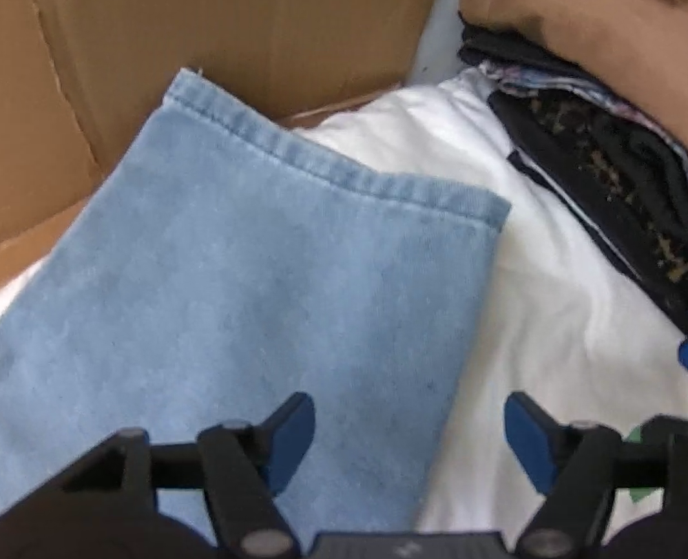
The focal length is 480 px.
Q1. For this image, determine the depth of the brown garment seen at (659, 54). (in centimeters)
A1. about 18.5 cm

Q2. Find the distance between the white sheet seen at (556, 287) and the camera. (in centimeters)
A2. about 25.6 cm

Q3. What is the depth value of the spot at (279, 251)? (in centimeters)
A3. about 25.0 cm

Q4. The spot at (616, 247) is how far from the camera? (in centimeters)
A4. about 26.2 cm

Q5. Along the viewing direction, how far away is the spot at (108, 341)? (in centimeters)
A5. about 21.6 cm

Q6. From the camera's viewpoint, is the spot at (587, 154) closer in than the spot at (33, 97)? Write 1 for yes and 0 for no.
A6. 0

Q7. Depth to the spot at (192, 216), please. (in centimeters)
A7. about 25.4 cm

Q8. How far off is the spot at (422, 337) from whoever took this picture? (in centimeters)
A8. about 22.6 cm

